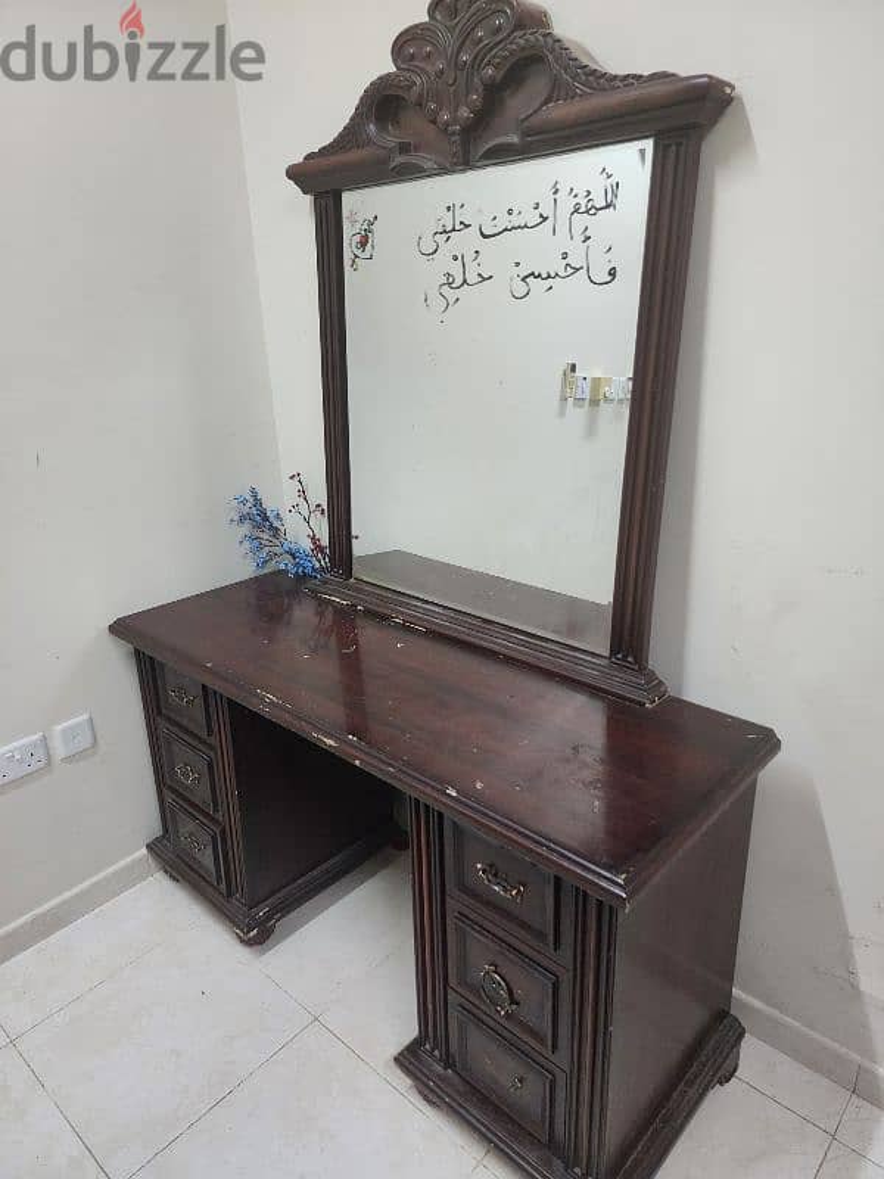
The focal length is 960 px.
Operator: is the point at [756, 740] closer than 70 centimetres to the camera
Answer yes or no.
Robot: No.
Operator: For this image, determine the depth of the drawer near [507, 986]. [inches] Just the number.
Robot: 56.3
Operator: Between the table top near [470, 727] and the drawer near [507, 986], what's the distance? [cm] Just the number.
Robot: 38.6
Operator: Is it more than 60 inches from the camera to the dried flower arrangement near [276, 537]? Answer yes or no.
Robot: Yes.
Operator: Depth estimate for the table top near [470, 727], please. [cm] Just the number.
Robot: 148.2
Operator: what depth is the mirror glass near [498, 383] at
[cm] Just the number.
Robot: 166.5
